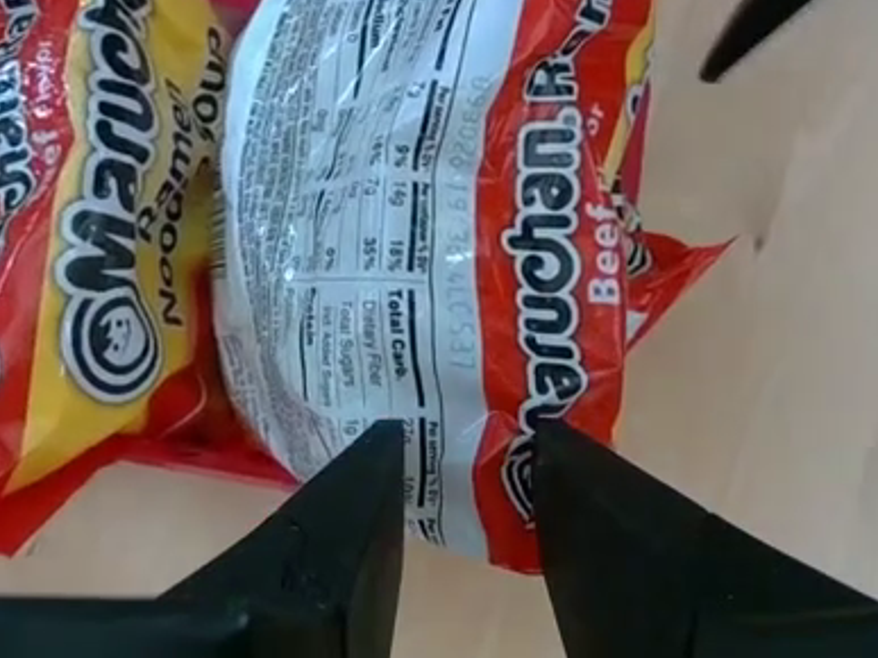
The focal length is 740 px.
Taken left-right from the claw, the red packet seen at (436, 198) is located 0.4 centimetres to the left.
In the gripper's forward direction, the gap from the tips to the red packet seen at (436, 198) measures 1.0 centimetres.
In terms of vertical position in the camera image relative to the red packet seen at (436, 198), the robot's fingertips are further down.
